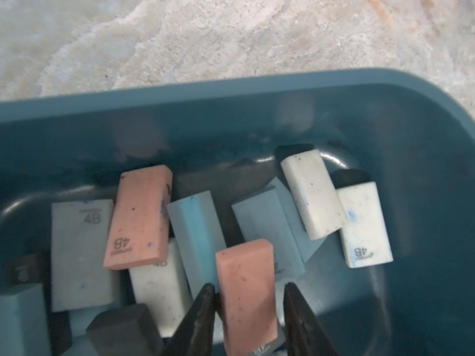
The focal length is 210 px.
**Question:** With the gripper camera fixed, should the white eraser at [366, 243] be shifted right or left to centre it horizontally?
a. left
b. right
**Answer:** a

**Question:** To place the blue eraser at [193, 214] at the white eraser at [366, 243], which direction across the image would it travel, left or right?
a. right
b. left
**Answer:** a

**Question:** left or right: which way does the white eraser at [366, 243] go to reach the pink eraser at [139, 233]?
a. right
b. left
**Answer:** b

